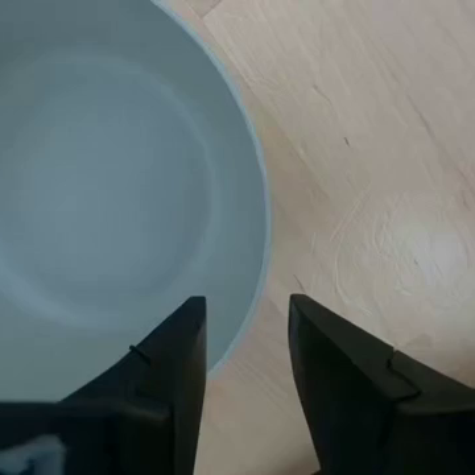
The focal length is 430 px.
The left/right displacement of the bowl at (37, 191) relative to the tool tip is 0.086 metres to the left.
The distance between the lens and the bowl is 0.191 metres.
